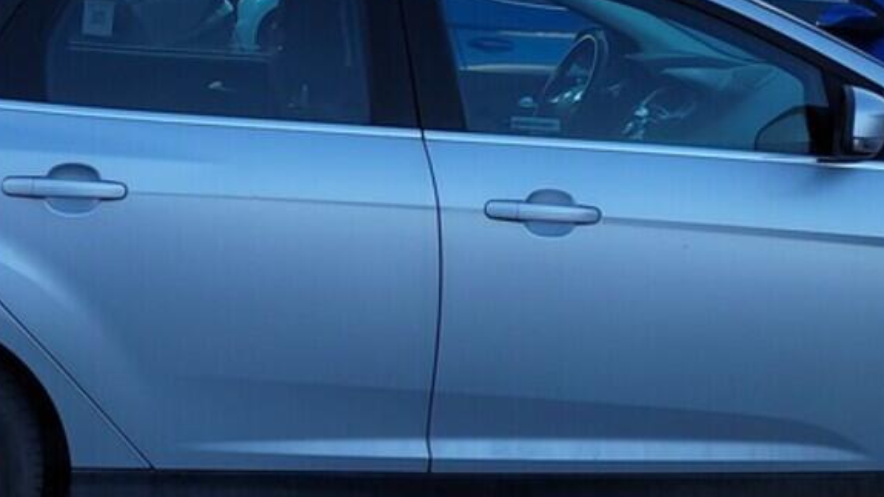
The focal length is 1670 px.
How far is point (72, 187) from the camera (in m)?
3.16
